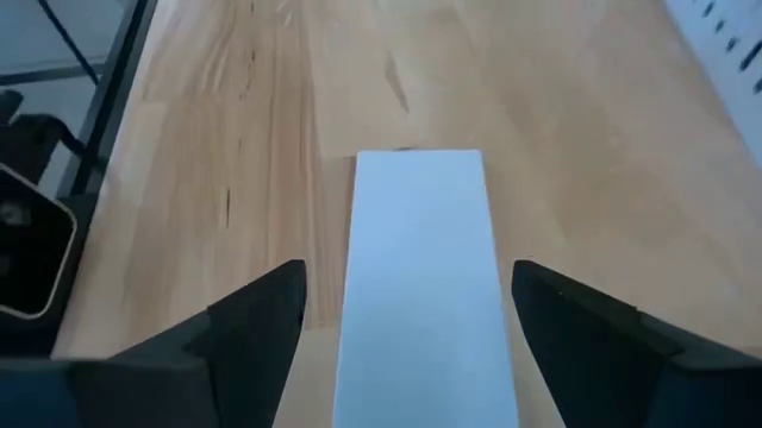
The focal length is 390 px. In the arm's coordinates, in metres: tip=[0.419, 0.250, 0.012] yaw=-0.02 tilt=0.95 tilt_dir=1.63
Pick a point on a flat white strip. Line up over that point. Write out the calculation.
Flat white strip: at (417, 274)
Going straight down, the gripper lands at: (418, 301)
Error right in the image ≈ 0.000 m
Error up in the image ≈ 0.010 m
Image right, in the arm's axes = (cos(yaw), sin(yaw)) = (cos(-0.02), sin(-0.02)) = (1.000, -0.020)
Image up, in the arm's axes = (-sin(yaw), cos(yaw)) = (0.020, 1.000)
Move = error right × image right + error up × image up = 0.000 × (1.000, -0.020) + 0.010 × (0.020, 1.000) = (0.000, 0.010) m
Goal = tip + move = (0.419, 0.250) + (0.000, 0.010) = (0.419, 0.260) m
Distance to move = √(0.000² + 0.010²) = 0.010 m
Already lined up (within 0.02 m)? 0.010 < 0.02, so yes
